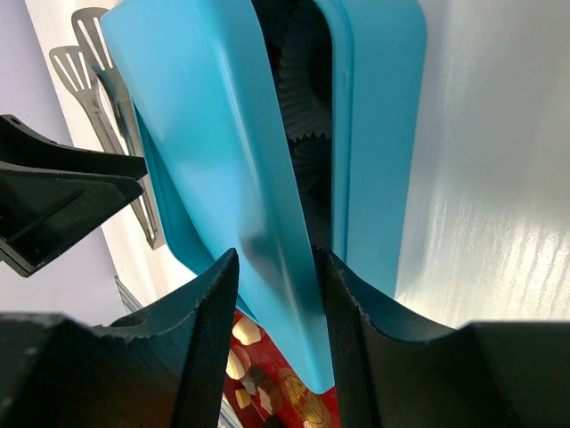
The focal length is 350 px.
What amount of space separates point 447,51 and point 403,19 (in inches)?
0.97

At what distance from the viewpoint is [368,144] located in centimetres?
13.7

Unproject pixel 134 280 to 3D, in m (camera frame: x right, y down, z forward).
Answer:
(-0.305, 0.135, 0.699)

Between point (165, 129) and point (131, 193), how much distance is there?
0.067 m

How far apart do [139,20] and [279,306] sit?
0.440 feet

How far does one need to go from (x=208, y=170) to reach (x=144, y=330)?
0.098m

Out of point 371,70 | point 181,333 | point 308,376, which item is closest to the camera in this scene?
point 181,333

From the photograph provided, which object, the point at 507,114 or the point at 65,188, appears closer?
the point at 507,114

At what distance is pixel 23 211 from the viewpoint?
0.214m

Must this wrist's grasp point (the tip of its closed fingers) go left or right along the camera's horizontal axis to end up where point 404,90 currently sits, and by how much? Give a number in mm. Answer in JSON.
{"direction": "right", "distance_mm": 52}

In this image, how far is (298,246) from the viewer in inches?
5.00

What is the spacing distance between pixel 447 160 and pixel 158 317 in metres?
0.138

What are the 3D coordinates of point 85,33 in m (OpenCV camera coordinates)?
(-0.197, -0.176, 0.337)

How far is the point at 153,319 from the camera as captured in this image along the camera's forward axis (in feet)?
0.238

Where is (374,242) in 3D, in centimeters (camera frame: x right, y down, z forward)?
(4.3, 1.4, 16.9)

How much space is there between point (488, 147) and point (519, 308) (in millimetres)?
76

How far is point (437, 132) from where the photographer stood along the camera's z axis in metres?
0.156

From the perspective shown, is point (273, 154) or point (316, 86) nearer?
point (273, 154)

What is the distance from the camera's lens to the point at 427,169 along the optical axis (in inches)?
6.53

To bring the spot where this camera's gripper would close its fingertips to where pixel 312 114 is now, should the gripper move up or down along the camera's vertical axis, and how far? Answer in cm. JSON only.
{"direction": "up", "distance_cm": 5.9}

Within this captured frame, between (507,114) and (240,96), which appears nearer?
(240,96)

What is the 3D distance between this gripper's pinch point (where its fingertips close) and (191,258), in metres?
0.160

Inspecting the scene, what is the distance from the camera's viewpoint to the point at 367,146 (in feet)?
0.449

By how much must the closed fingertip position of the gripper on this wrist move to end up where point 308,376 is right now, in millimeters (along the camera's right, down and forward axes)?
(14, 61, 19)

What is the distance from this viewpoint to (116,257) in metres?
0.745

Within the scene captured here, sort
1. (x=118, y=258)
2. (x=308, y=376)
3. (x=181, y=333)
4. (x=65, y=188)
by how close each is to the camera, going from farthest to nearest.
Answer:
(x=118, y=258) > (x=65, y=188) > (x=308, y=376) > (x=181, y=333)

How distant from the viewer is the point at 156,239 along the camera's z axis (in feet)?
1.457
